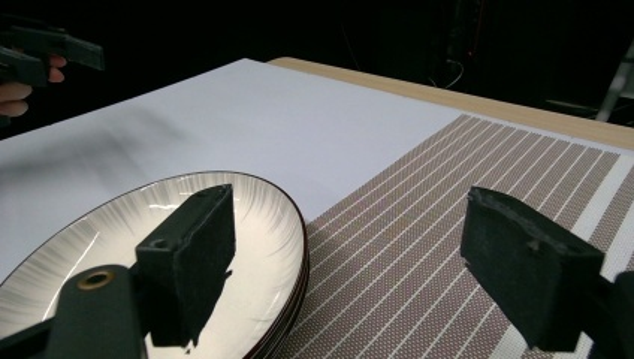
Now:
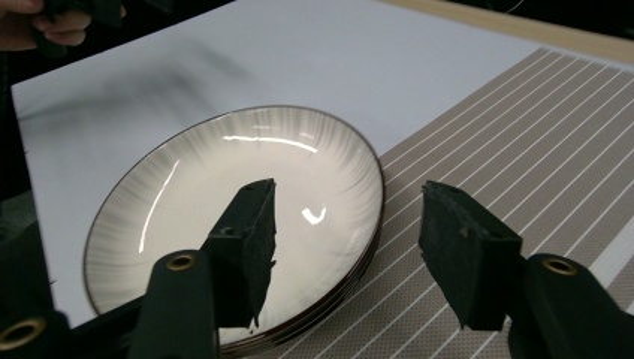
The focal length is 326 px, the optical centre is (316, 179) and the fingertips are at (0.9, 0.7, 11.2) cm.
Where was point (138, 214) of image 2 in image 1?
[47, 289]
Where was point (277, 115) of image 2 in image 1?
[212, 181]
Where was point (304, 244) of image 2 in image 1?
[229, 310]
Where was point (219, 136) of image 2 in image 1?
[151, 203]
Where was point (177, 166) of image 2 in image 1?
[99, 236]
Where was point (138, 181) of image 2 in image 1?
[53, 254]
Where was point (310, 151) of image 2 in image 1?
[242, 215]
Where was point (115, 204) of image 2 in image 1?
[20, 280]
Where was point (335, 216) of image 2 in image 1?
[260, 281]
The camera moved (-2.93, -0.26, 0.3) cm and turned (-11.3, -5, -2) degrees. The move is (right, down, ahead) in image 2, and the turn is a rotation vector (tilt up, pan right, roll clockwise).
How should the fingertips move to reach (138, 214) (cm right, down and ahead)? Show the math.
Match in image 1: (47, 289)
Lens distortion: small
With the camera's turn undone = (47, 289) rotated by (11.3, 5, 2) degrees = (99, 209)
Disparity in x = 99 - 138 = -39 px
Pixels from centre = 99 - 316 = -217 px
Depth = (focal length · move right - pixels from centre · move ahead) / disparity = (326 · (-2.93) - (-217) · 0.3) / (-39) = (-955.18 - (-65.1)) / (-39) = -890.08 / (-39) = 22.8 cm
Right of the camera = (x - centre x) · depth / focal length = (138 - 316) · 22.8 / 326 = -12.4 cm
Down from the camera = (y - centre y) · depth / focal length = (214 - 179) · 22.8 / 326 = 2.4 cm
Offset = (right, down, depth) - fingertips = (-12.4, 2.4, 22.8) - (0.9, 0.7, 11.2) = (-13.3, 1.7, 11.6) cm
If I closed now, would that point be between the fingertips? no
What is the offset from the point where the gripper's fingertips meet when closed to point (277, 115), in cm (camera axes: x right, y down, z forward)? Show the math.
Match in image 1: (212, 181)
Lens distortion: small
With the camera's turn undone = (212, 181) rotated by (11.3, 5, 2) degrees = (242, 113)
Disparity in x = 242 - 277 = -35 px
Pixels from centre = 242 - 316 = -74 px
Depth = (focal length · move right - pixels from centre · move ahead) / disparity = (326 · (-2.93) - (-74) · 0.3) / (-35) = (-955.18 - (-22.2)) / (-35) = -932.98 / (-35) = 26.7 cm
Right of the camera = (x - centre x) · depth / focal length = (277 - 316) · 26.7 / 326 = -3.2 cm
Down from the camera = (y - centre y) · depth / focal length = (115 - 179) · 26.7 / 326 = -5.2 cm
Offset = (right, down, depth) - fingertips = (-3.2, -5.2, 26.7) - (0.9, 0.7, 11.2) = (-4.1, -5.9, 15.5) cm
If I closed now, would that point be between the fingertips? no
